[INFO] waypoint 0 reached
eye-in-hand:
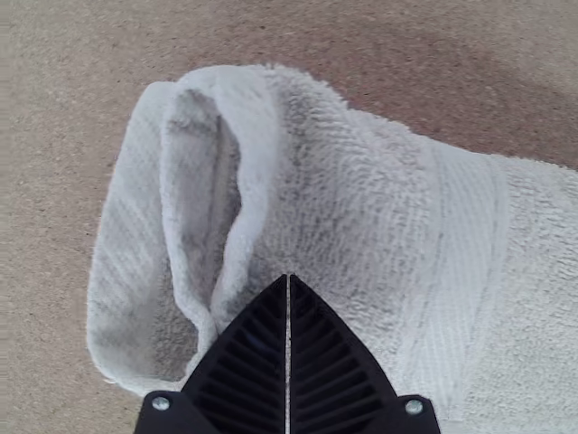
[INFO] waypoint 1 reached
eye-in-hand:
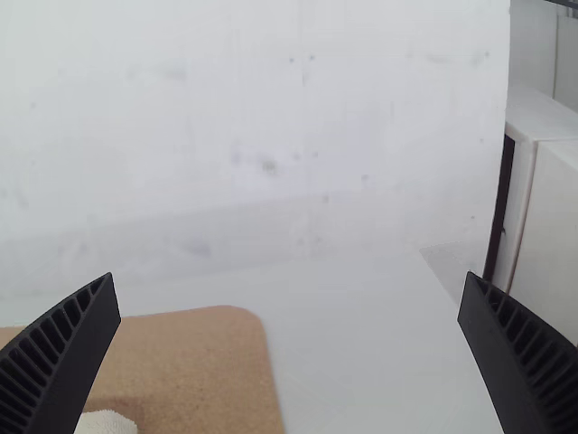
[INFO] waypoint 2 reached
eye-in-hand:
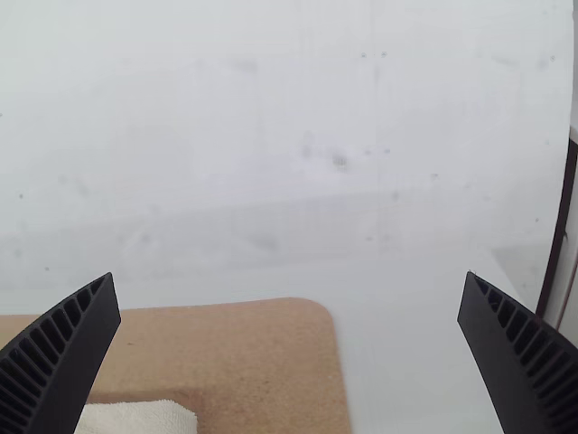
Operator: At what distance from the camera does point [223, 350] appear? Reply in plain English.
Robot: About 39.5 centimeters.
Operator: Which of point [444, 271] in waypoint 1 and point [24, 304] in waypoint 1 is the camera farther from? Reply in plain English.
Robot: Point [444, 271] in waypoint 1 is the more distant one.
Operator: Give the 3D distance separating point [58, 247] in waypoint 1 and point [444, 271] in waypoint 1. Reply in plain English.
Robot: Estimated: 71.5 centimeters.
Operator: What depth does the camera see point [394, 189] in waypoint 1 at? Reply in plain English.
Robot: Close to 81.0 centimeters.
